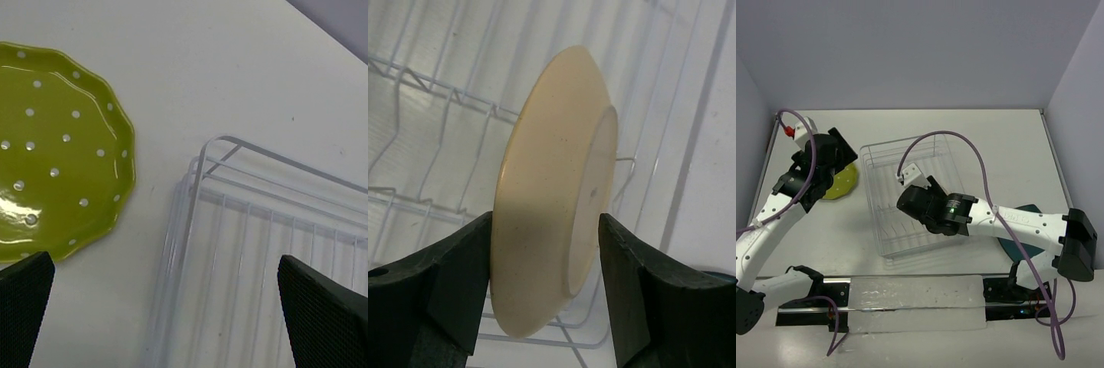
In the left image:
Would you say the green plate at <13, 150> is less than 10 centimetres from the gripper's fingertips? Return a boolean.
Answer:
False
